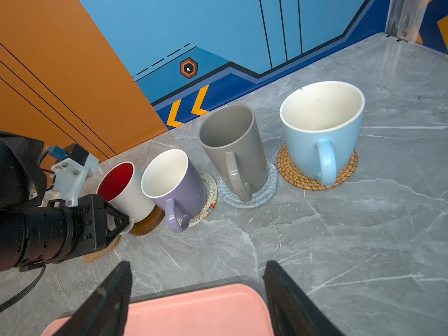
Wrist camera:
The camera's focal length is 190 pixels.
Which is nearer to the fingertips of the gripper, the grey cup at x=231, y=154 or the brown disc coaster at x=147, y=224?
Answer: the grey cup
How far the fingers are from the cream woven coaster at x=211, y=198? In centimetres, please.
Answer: approximately 24.6 cm
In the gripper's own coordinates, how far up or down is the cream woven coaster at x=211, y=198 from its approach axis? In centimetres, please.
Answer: down: 11.9 cm
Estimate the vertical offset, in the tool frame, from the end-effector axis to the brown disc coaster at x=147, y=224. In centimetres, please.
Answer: down: 17.3 cm
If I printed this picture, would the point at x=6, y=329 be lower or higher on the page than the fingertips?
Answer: lower
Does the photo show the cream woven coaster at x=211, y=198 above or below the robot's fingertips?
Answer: above
